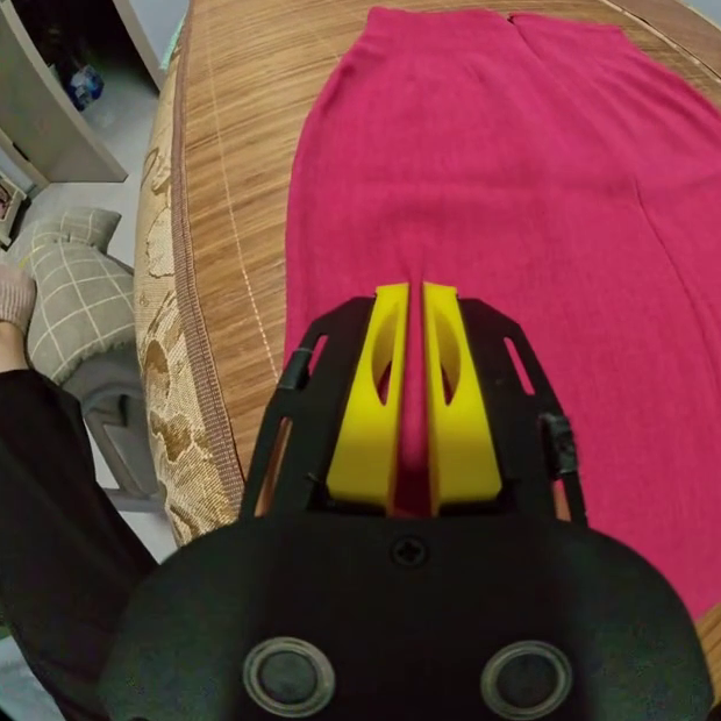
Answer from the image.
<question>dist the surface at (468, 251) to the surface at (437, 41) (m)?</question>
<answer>0.350 metres</answer>
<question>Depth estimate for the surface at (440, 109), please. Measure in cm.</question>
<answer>27.3 centimetres</answer>
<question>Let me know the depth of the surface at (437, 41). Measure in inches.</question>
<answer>11.7 inches</answer>
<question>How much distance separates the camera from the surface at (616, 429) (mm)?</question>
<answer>188 millimetres</answer>
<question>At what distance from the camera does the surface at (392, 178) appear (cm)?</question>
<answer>25.7 centimetres</answer>
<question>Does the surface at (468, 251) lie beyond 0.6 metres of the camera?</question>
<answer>no</answer>
